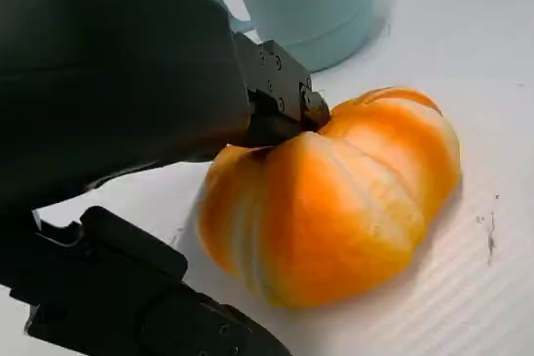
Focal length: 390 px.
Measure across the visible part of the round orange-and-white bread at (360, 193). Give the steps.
Physical size: about 9.7 cm
Edges: (209, 253), (459, 155)
Apparent size = sqrt((459 - 209)^2 + (253 - 155)^2) = 269 px
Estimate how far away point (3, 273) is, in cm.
7.1
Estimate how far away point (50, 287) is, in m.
0.076
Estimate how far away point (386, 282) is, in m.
0.136
